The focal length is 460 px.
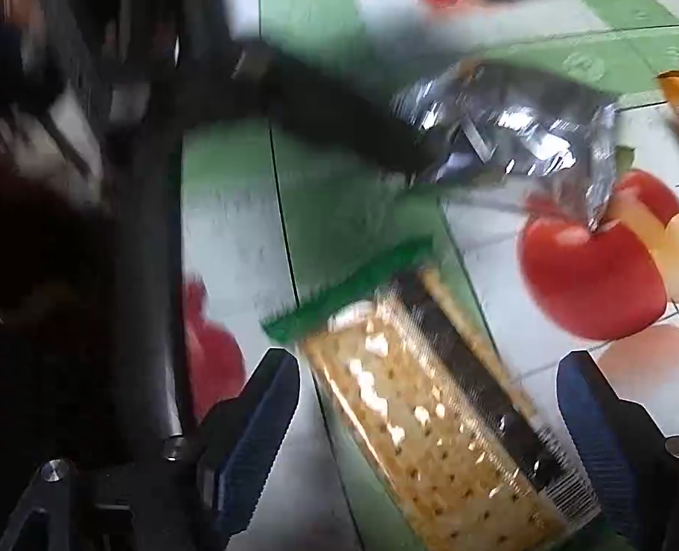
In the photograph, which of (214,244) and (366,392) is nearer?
(366,392)

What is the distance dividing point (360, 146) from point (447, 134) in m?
0.073

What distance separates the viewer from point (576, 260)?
5.81 inches

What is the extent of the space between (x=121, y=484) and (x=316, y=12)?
259 millimetres

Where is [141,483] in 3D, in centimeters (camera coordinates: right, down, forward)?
(-3.8, 3.8, 7.3)

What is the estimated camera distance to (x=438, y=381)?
12.7 centimetres

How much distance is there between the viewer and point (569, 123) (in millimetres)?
154

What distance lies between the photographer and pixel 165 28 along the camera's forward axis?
0.084 m

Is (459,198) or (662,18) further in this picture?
(662,18)

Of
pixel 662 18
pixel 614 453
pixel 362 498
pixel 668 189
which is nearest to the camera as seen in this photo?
pixel 614 453

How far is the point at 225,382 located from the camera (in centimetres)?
15.4

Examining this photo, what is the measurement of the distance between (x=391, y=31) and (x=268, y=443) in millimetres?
213

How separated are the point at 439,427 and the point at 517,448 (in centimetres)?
2.3

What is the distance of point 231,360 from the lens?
15.8 centimetres

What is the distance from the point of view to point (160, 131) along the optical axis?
0.080 meters

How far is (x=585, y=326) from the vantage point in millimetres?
137

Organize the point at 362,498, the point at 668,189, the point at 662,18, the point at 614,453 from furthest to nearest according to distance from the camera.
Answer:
1. the point at 662,18
2. the point at 668,189
3. the point at 362,498
4. the point at 614,453

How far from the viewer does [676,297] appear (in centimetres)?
13.3

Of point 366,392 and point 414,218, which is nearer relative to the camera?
point 366,392

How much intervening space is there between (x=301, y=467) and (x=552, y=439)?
0.250 feet

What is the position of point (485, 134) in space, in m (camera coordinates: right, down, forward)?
(0.054, -0.053, 0.158)

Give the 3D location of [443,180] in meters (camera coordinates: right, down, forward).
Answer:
(0.039, -0.036, 0.166)

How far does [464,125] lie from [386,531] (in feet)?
0.471
